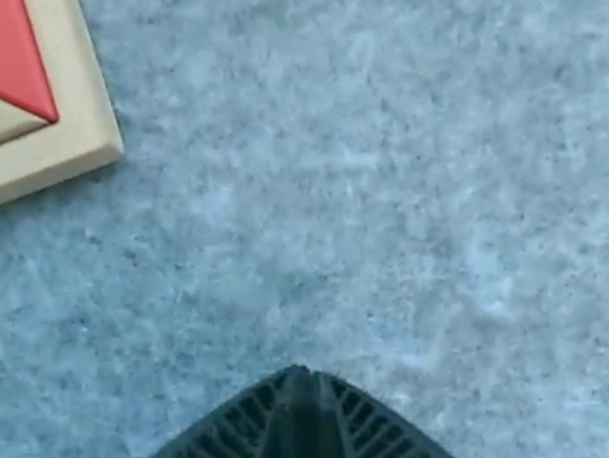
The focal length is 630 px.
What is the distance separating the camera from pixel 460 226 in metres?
0.139

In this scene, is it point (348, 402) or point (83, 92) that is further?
point (83, 92)

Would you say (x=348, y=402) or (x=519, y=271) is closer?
(x=348, y=402)

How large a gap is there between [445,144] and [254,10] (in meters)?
0.057

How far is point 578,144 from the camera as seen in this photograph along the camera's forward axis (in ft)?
0.456

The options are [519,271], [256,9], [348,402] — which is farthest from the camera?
[256,9]

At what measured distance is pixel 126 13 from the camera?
6.38 inches

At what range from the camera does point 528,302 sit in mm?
133

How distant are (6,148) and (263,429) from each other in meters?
0.089

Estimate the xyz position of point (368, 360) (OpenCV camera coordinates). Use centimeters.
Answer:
(1.4, 2.9, 13.6)

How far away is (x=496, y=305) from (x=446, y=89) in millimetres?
51

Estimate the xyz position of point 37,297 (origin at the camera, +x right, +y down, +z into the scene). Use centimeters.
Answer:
(-6.1, 1.6, 15.0)

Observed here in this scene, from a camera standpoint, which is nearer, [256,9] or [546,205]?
[546,205]

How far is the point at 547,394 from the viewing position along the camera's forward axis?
0.129 m

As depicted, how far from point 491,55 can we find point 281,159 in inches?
2.13

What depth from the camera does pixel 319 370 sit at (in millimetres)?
137

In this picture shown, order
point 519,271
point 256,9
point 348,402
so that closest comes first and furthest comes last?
point 348,402 < point 519,271 < point 256,9

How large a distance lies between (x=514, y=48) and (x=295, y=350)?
0.085 metres

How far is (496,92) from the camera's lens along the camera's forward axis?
5.68 inches

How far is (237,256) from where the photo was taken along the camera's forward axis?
14.5 cm

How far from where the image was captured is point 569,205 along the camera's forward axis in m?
0.136

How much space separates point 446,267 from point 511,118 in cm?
3.7

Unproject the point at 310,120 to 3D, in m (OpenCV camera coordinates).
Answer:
(0.002, -0.025, 0.149)
